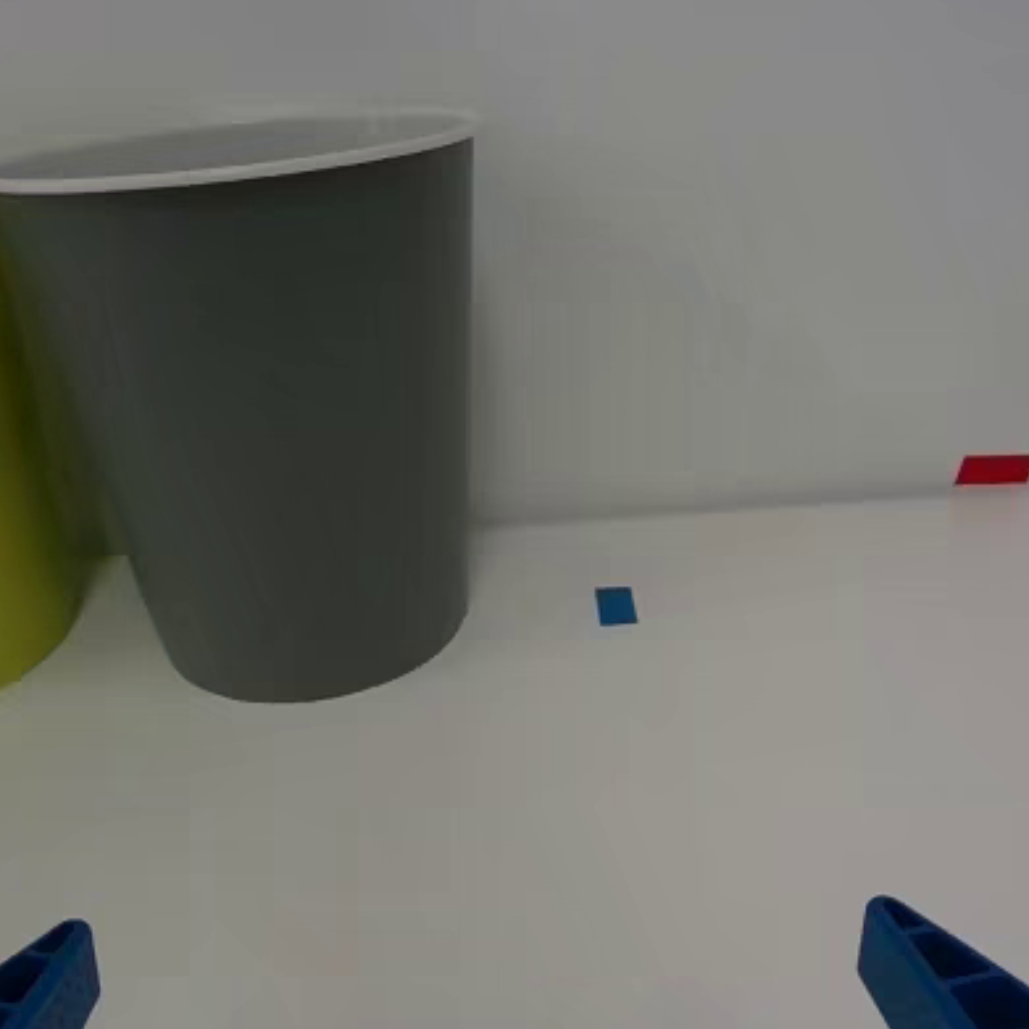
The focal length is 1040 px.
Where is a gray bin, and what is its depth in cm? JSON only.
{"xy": [275, 430], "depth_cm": 40.0}
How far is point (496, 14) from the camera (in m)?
0.488
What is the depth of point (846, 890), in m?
0.359
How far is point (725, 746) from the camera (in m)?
0.430
